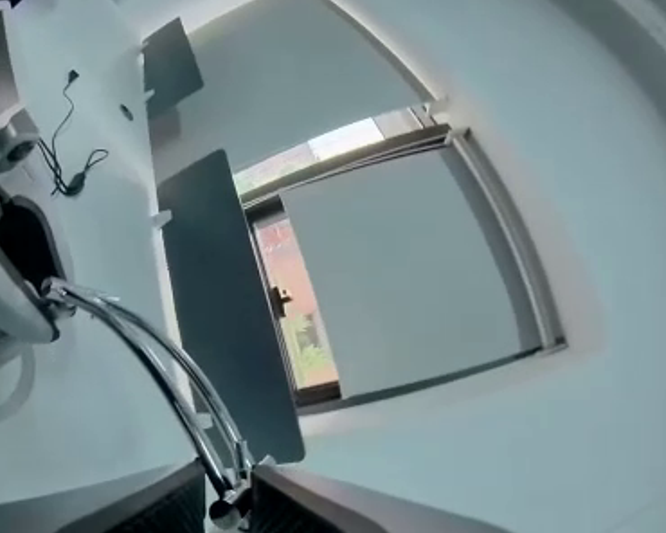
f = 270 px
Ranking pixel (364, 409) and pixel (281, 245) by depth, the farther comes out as pixel (281, 245).
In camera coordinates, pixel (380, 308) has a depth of 32.6 in.
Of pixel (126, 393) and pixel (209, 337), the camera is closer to pixel (126, 393).
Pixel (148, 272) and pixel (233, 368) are 12.4 in apart.
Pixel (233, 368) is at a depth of 20.5 in.
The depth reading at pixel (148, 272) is 21.9 in.
